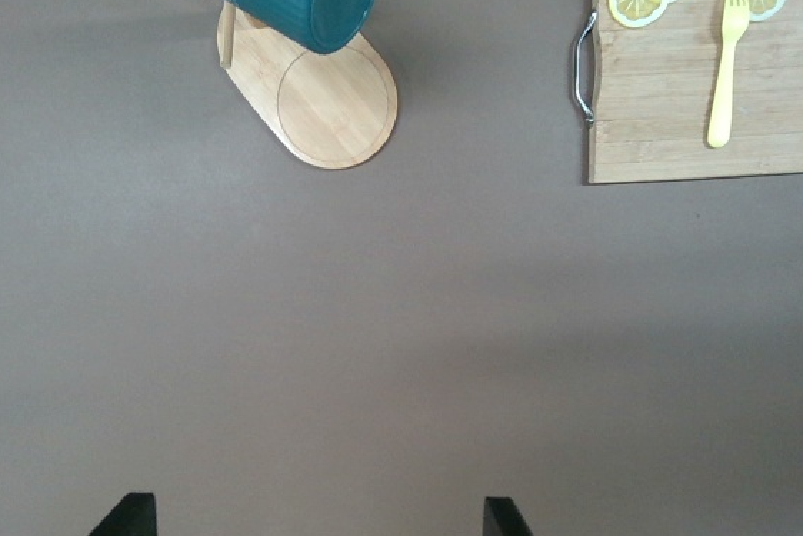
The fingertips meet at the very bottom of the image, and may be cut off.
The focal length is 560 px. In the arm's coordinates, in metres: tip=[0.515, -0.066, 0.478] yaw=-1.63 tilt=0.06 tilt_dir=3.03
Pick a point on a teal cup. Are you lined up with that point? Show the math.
Teal cup: pixel (317, 6)
Spot straight below the gripper: (348, 309)
Error right in the picture ≈ -0.009 m
Error up in the picture ≈ 0.223 m
Picture right, in the arm's axes = (cos(yaw), sin(yaw)) = (cos(-1.63), sin(-1.63)) = (-0.059, -0.998)
Picture up, in the arm's axes = (-sin(yaw), cos(yaw)) = (0.998, -0.059)
Move = error right × picture right + error up × picture up = -0.009 × (-0.059, -0.998) + 0.223 × (0.998, -0.059) = (0.223, -0.004) m
Goal = tip + move = (0.515, -0.066) + (0.223, -0.004) = (0.738, -0.070) m
Distance to move = √(0.223² + (-0.004)²) = 0.223 m
Lined up (within 0.02 m)? 0.223 ≥ 0.02, so no
